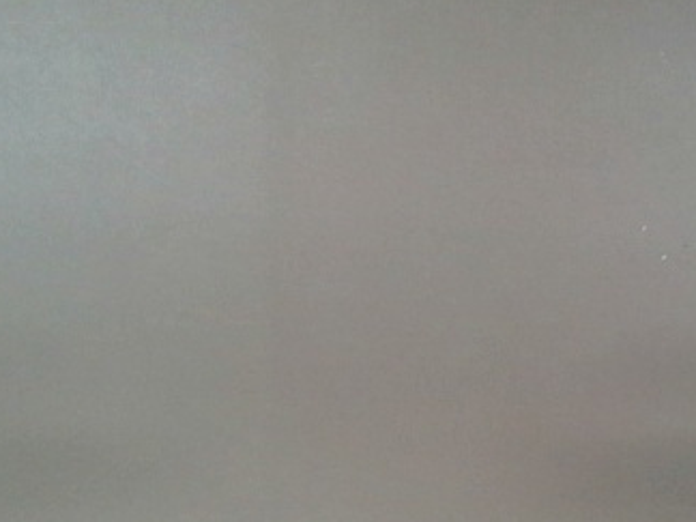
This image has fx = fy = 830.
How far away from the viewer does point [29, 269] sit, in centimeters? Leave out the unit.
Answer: 57.7
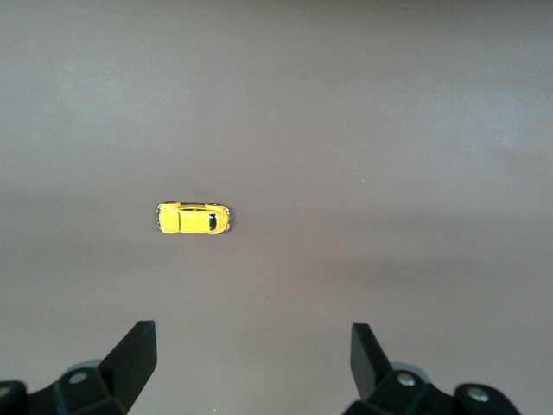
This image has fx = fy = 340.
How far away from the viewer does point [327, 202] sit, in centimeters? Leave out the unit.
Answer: 52.2
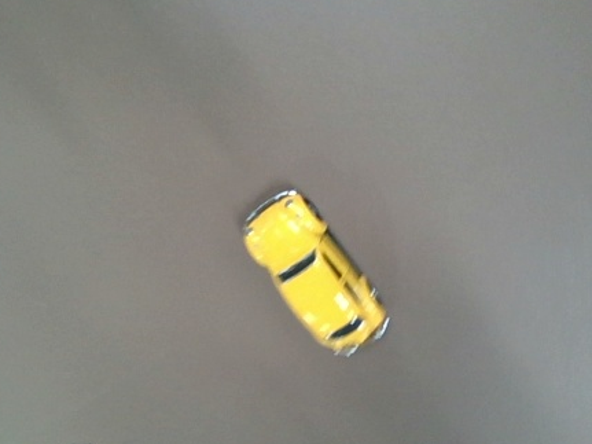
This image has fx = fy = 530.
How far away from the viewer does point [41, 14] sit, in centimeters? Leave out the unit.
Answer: 33.2
